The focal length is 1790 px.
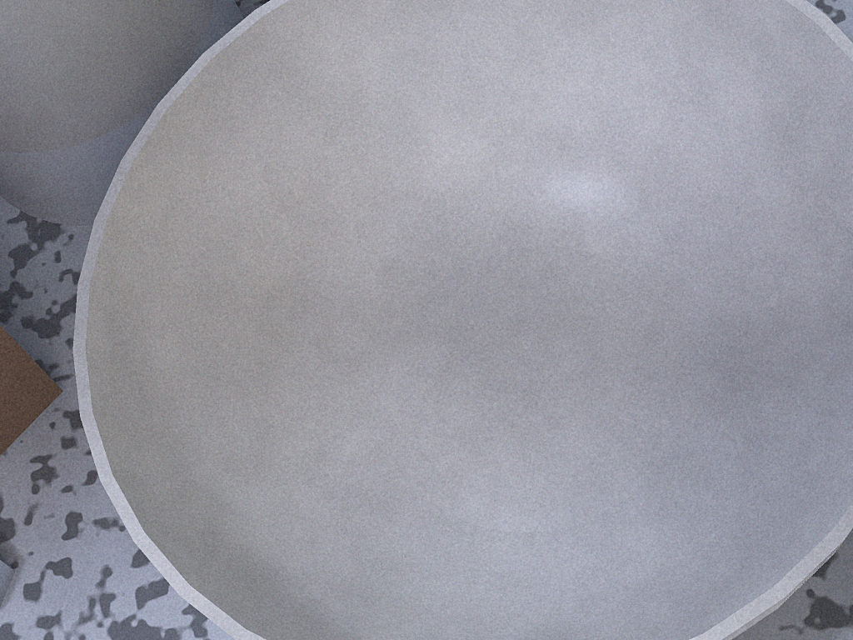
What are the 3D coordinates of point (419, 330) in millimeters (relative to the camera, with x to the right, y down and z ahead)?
(-2, 3, 462)

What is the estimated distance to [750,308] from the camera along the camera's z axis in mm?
440

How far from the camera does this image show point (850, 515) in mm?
354

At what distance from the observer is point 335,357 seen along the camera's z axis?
1.511 feet

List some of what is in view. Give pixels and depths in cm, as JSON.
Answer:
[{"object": "bowl", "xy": [483, 319], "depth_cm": 46.0}]

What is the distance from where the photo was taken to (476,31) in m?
0.458

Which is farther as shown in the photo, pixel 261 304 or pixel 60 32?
pixel 261 304

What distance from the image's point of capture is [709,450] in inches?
16.92

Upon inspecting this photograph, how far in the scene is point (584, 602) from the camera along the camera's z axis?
0.413m

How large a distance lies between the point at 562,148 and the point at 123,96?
4.48 inches

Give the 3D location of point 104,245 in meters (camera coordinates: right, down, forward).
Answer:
(-0.075, -0.017, 0.420)

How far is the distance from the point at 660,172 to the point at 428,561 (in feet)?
0.379

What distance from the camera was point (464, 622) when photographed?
0.414m

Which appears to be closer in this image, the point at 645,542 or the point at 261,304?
the point at 645,542

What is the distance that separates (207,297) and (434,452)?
69mm

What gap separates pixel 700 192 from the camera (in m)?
0.451

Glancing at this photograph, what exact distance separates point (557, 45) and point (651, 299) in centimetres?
6.9

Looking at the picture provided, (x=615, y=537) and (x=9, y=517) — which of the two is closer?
(x=615, y=537)
